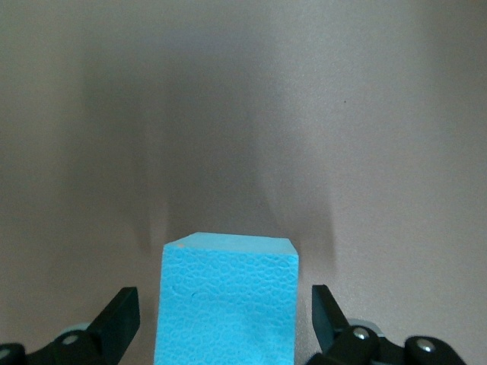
Prompt: What's the range from the camera to the blue block at 227,300 (inches)?
Response: around 4.8 inches

Prompt: I need to line up with the blue block at 227,300. How far sideways (inches)?
Response: 0.1 inches to the right

